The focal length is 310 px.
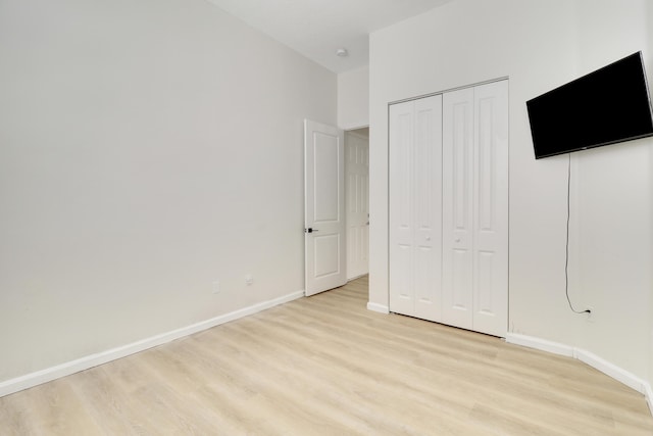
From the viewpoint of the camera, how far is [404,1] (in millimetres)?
3002

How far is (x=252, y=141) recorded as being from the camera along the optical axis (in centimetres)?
352

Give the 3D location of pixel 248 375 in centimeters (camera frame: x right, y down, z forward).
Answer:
(-56, 114, 224)

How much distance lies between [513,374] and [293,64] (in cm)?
395

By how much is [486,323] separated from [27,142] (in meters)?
3.89

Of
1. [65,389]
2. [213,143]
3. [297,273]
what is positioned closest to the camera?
[65,389]

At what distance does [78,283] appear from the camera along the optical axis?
2.32 meters

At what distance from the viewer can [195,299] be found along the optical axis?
304 centimetres

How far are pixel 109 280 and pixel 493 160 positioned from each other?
11.2 ft

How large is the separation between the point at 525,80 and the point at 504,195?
0.98 metres

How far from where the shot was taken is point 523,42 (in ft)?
8.60

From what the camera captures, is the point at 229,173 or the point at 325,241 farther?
the point at 325,241

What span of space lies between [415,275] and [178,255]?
240 cm

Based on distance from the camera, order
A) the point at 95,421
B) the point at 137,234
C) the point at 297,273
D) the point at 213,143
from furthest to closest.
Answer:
the point at 297,273 > the point at 213,143 > the point at 137,234 > the point at 95,421

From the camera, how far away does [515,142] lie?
2686mm

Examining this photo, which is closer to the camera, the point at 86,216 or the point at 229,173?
the point at 86,216

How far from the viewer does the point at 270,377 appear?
2.22 m

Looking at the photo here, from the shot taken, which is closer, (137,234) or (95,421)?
(95,421)

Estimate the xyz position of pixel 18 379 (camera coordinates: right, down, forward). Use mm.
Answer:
(-2057, 1078, 2076)

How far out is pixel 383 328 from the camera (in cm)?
311

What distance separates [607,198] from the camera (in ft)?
7.25

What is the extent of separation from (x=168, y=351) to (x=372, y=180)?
8.63 ft

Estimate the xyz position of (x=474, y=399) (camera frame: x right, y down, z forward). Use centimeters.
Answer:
(93, 113, 194)
